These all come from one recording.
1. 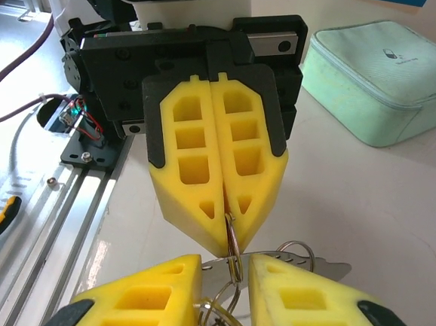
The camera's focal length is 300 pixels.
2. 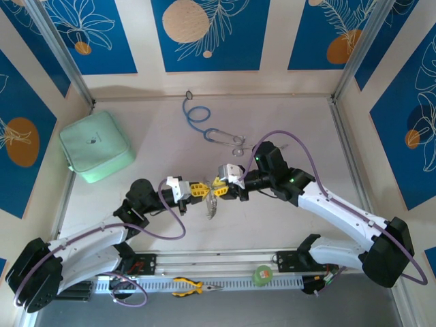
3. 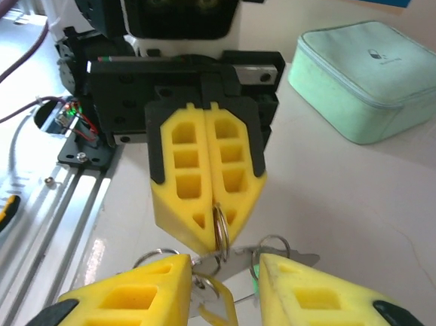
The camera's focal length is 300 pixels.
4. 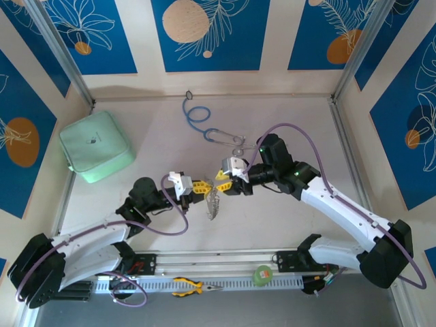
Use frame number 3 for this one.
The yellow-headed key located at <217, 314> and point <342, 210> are 336 mm apart.
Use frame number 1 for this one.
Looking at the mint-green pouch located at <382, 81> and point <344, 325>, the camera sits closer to point <344, 325>.
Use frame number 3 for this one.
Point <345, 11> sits 605 mm from the camera.
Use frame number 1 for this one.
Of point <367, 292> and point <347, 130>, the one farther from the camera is point <347, 130>.
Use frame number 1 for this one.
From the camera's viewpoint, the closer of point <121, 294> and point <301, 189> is point <121, 294>.
